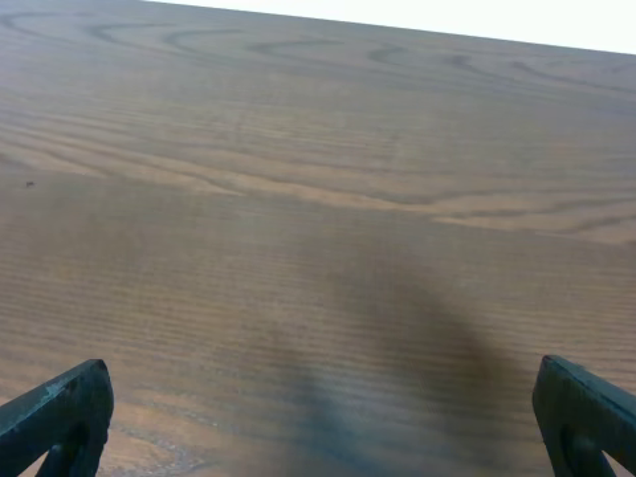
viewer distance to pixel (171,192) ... 31.9 cm
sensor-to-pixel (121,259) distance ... 27.5 cm
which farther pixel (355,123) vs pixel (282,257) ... pixel (355,123)
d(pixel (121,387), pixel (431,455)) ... 15.9 cm
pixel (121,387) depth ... 22.0 cm
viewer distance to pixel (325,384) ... 22.7 cm
